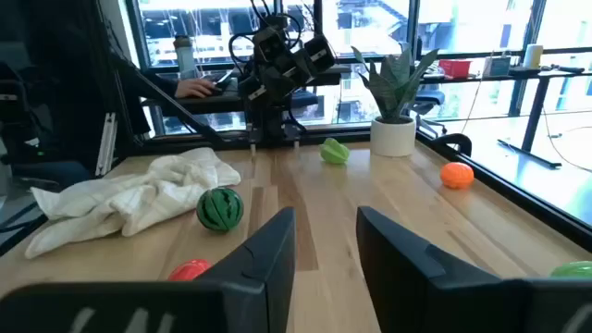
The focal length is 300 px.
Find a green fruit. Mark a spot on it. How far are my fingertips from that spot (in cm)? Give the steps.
Where the fingertips would meet: at (327, 219), depth ≈ 10.9 cm
Green fruit: at (220, 203), depth ≈ 40.3 cm
Forward = object depth − fingertip depth = 40.3 − 10.9 = 29.4 cm
Right of the fingertips ≈ -11.5 cm
Down from the fingertips ≈ 2.9 cm
Distance = √(forward² + right² + down²) = √(29.4² + (-11.5)² + 2.9²) = 31.7 cm
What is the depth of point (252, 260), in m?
0.066
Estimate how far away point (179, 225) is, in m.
0.442
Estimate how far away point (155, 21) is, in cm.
309.6
